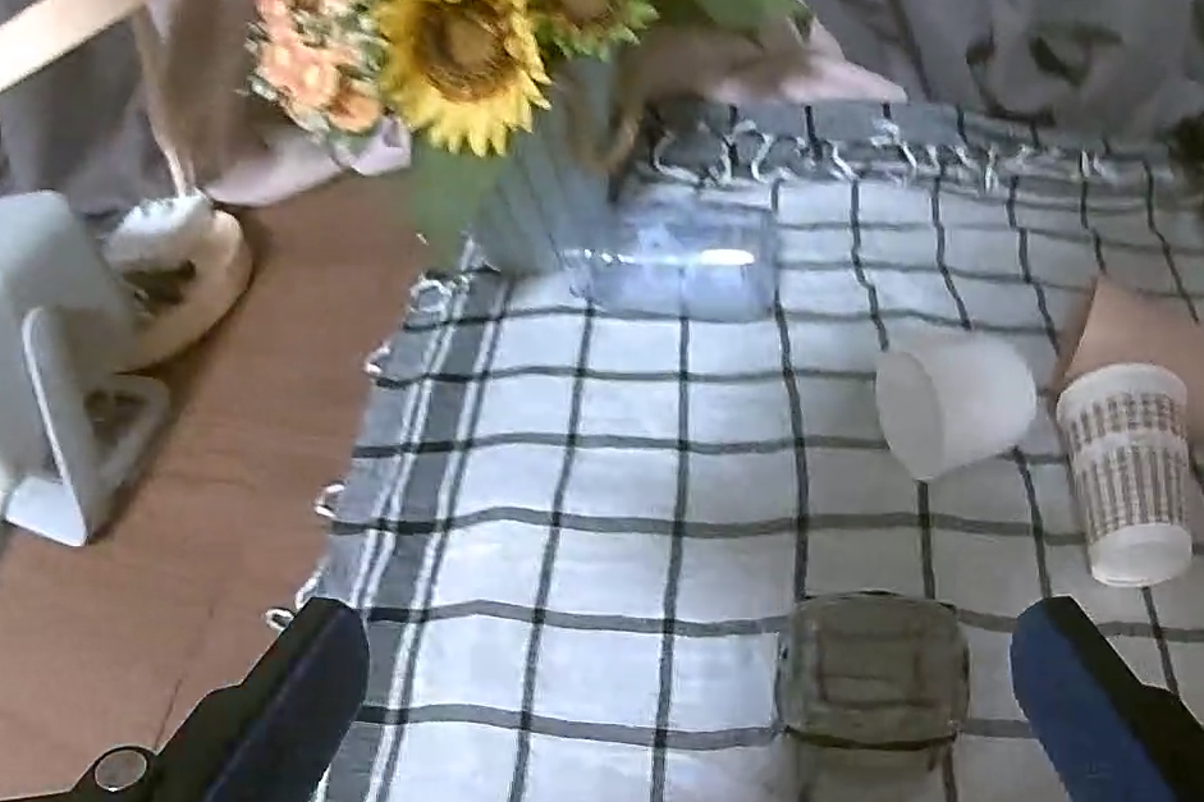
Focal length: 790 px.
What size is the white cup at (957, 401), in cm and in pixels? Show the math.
Physical span ≈ 6.8 cm
Edge pixels: (930, 329), (980, 462)
Span in pixels = √((980 − 930)² + (462 − 329)²) = 142 px
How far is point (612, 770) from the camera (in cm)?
28.8
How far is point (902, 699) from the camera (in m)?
0.22
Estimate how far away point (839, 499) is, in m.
0.38
